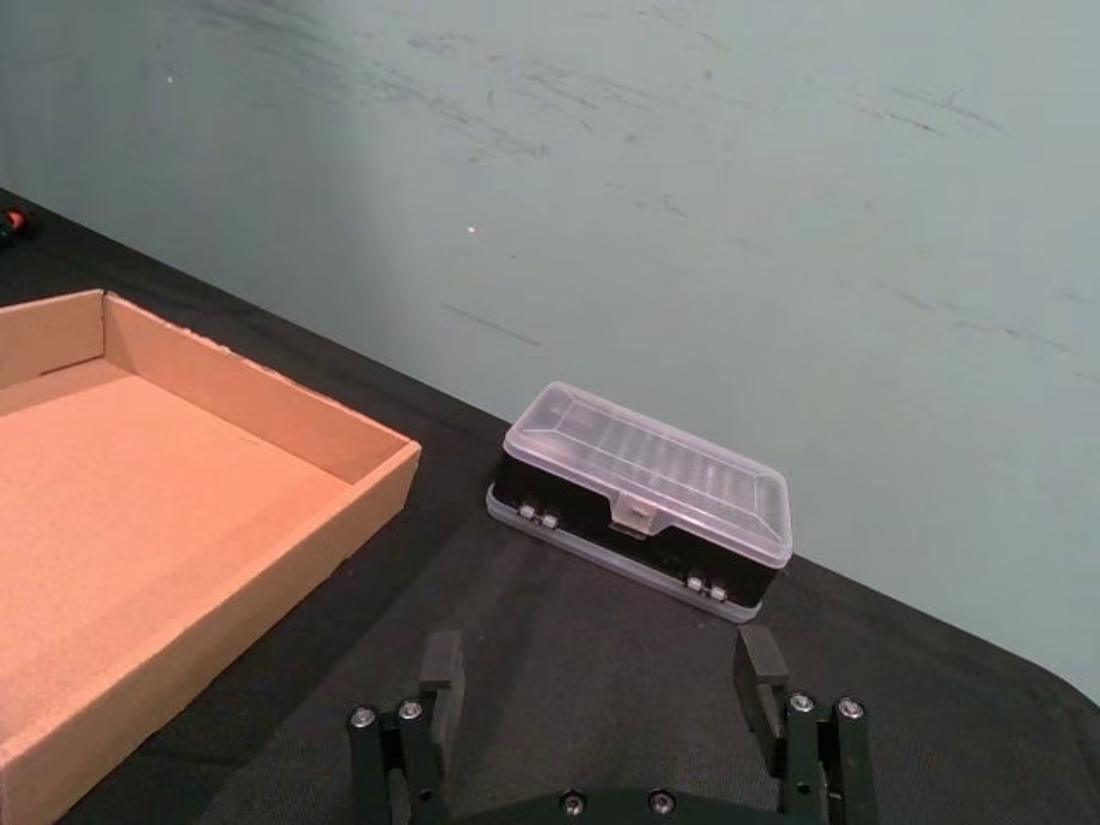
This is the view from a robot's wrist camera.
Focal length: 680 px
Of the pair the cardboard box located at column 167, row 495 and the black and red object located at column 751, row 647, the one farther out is the cardboard box.
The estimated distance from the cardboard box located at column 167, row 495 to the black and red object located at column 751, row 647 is 26.7cm.
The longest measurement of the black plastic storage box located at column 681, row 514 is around 15.1cm.
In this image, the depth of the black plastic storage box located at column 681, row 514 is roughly 33.4cm.
